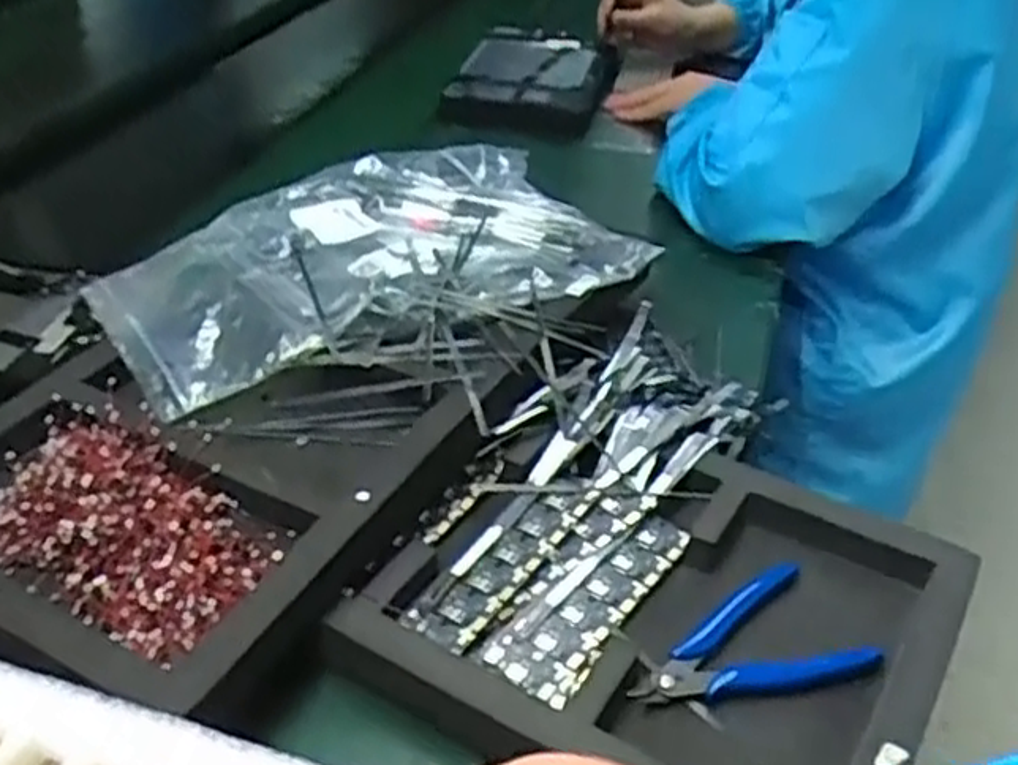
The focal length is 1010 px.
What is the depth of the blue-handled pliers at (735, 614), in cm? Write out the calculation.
Edges: (633, 699), (878, 647)
True size across the line of sight: about 11.8 cm
Size in pixels = sqrt((878 - 633)^2 + (699 - 647)^2) = 250 px
Depth = focal length * true size / size in pixels = 1010 * 11.8 / 250 = 47.7 cm
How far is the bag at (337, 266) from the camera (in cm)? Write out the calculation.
Edges: (147, 404), (656, 244)
True size across the line of sight: about 35.1 cm
Size in pixels = sqrt((656 - 147)^2 + (404 - 244)^2) = 534 px
Depth = focal length * true size / size in pixels = 1010 * 35.1 / 534 = 66.4 cm
